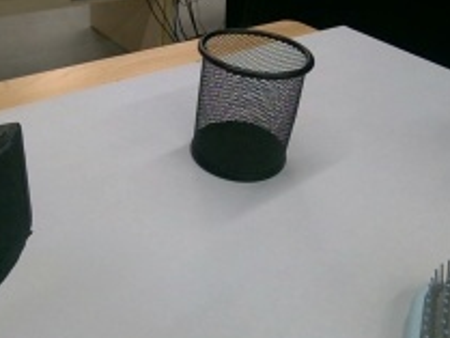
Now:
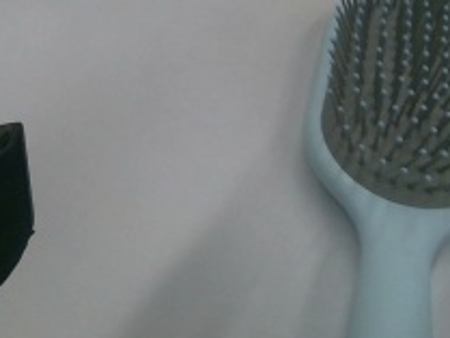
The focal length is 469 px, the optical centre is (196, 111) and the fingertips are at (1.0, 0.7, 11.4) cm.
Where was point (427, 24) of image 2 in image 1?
out of view
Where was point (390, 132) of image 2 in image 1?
out of view
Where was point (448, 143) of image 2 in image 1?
out of view
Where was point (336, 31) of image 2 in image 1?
[429, 306]
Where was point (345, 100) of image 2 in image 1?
out of view
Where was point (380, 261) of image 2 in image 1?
out of view
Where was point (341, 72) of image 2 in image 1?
out of view
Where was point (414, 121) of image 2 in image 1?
out of view
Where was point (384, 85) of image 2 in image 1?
out of view
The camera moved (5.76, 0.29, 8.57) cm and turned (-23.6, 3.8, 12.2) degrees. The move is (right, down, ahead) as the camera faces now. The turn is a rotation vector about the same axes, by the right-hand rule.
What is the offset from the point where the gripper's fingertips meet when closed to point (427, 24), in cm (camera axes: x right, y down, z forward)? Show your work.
Match in image 1: out of view, so can't triangulate
Depth by eye ~ 17.4 cm
Right of the camera = (x - centre x) * depth / focal length = (427 - 196) * 17.4 / 469 = 8.6 cm
Down from the camera = (y - centre y) * depth / focal length = (24 - 111) * 17.4 / 469 = -3.2 cm
From the fingertips = (right, down, depth) - fingertips = (8.6, -3.2, 17.4) - (1.0, 0.7, 11.4) = (7.6, -3.9, 6.0) cm
Would the fingertips close on that exact spot? no
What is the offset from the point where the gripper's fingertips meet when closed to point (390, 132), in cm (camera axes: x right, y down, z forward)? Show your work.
Match in image 1: out of view, so can't triangulate
Depth by eye ~ 15.2 cm
Right of the camera = (x - centre x) * depth / focal length = (390 - 196) * 15.2 / 469 = 6.3 cm
Down from the camera = (y - centre y) * depth / focal length = (132 - 111) * 15.2 / 469 = 0.7 cm
From the fingertips = (right, down, depth) - fingertips = (6.3, 0.7, 15.2) - (1.0, 0.7, 11.4) = (5.3, 0.0, 3.8) cm
Would the fingertips close on that exact spot? no
